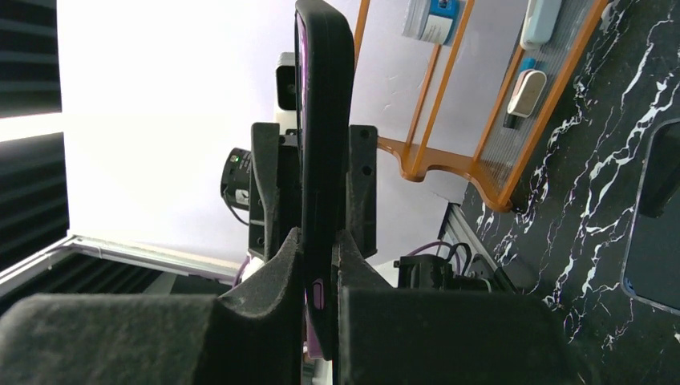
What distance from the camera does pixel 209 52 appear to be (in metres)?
0.731

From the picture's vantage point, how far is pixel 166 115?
78.4cm

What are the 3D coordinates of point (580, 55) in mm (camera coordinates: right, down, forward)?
(290, -170, 416)

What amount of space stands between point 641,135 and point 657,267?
13.0 cm

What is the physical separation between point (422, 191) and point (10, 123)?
8.139ft

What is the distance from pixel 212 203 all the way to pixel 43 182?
2.315m

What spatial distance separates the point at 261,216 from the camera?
0.261 meters

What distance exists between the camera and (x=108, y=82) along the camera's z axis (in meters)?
0.770

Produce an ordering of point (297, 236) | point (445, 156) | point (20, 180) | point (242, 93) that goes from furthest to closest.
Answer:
1. point (20, 180)
2. point (242, 93)
3. point (445, 156)
4. point (297, 236)

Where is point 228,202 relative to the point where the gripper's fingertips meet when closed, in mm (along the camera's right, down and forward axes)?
(-111, -11, 219)

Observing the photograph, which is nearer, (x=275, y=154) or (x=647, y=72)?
(x=275, y=154)

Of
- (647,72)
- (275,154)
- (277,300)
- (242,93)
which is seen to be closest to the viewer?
(277,300)

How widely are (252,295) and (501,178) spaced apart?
55.9cm

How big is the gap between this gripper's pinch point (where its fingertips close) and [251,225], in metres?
0.133

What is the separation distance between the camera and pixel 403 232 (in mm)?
860

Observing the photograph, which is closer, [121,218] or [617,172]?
[617,172]

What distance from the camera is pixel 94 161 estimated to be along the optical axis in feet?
2.749

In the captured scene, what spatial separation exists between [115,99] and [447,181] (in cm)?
77.8

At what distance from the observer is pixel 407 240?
86.7 centimetres

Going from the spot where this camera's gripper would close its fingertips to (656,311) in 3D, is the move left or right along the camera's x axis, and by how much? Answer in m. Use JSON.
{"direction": "right", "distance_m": 0.260}

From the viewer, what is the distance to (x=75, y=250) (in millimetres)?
871

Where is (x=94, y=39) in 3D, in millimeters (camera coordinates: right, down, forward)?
(-531, -337, 741)

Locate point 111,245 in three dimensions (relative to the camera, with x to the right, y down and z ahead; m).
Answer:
(-0.586, 0.127, 0.879)

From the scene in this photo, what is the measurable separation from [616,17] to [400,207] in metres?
0.530

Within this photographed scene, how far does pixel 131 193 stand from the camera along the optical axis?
2.820ft

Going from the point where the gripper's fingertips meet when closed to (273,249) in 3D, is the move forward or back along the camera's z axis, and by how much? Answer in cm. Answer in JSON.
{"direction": "forward", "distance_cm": 5.7}

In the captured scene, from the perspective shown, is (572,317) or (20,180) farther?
(20,180)
